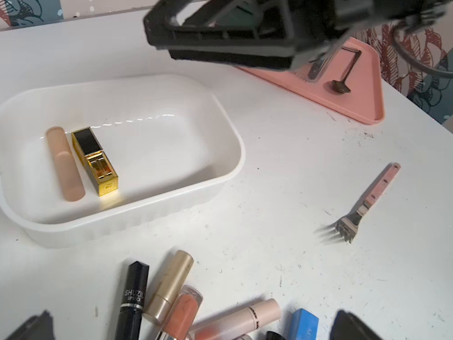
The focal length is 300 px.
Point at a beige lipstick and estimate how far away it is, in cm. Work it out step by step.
Pixel: (65, 163)
Opposite edges: (52, 127), (76, 201)
Apparent span = sqrt((76 - 52)**2 + (201 - 127)**2) = 78 px
True span ~ 9.1 cm
Distance = focal length * true span / apparent span = 300 * 9.1 / 78 = 35.0 cm
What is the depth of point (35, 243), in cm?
29.4
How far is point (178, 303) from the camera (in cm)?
27.8
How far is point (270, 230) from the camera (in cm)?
36.1
